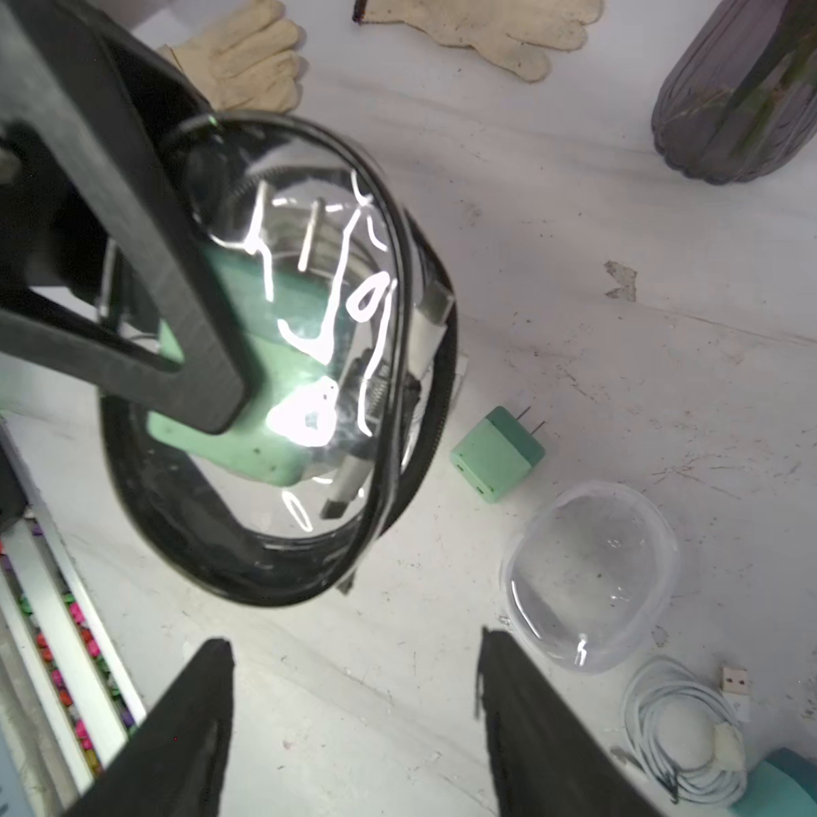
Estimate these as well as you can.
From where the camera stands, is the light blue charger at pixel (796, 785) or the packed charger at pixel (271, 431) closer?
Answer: The packed charger.
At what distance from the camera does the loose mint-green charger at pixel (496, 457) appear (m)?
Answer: ~0.289 metres.
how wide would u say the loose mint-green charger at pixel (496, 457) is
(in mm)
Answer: ~48 millimetres.
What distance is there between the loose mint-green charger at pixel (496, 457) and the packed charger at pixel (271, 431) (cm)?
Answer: ~21.8 centimetres.
